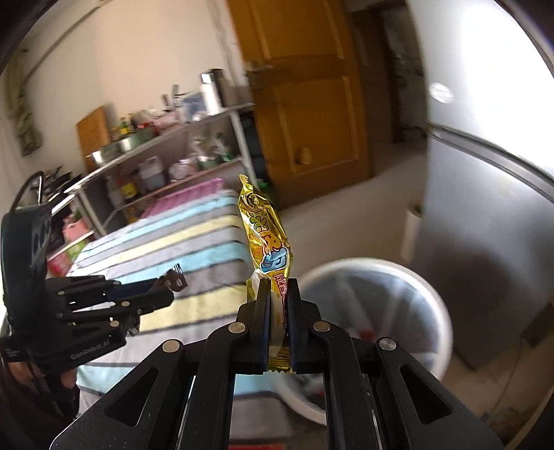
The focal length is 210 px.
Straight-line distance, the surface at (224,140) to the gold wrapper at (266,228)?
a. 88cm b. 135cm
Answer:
b
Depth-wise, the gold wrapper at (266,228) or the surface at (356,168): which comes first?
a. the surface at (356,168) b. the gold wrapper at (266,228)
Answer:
b
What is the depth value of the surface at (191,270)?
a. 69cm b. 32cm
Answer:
b
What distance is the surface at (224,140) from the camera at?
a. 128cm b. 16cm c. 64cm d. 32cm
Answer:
a
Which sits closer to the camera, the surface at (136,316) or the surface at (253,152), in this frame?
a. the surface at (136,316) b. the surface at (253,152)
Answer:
a
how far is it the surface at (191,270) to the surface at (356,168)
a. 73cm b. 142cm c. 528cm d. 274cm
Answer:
b
